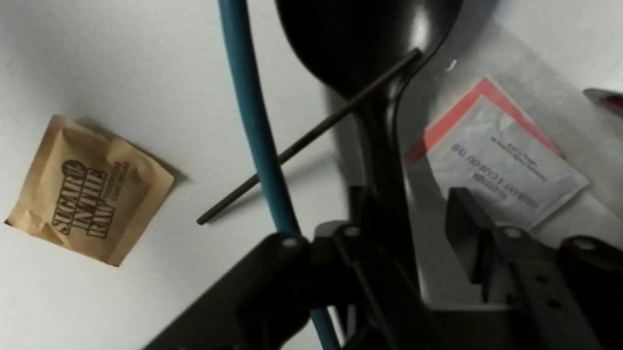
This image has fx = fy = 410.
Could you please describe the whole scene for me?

Several items lie on a pale surface, seen from above with a dark gripper at the bottom of the view. A paper packet is on the left, and a long strip runs down the middle beside a thin stick and a spoon-like utensil. On the right, a printed sachet rests near some clear plastic.

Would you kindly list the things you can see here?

Sugar packet, blue cable-like strip, thin stick, spoon-like utensil, sachet, clear plastic, gripper

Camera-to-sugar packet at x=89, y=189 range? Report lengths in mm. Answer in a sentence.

The sugar packet at x=89, y=189 appears at a camera distance of 176 millimeters.

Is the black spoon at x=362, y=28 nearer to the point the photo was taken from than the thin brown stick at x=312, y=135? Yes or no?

yes

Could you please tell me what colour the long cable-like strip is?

The long cable-like strip is teal blue.

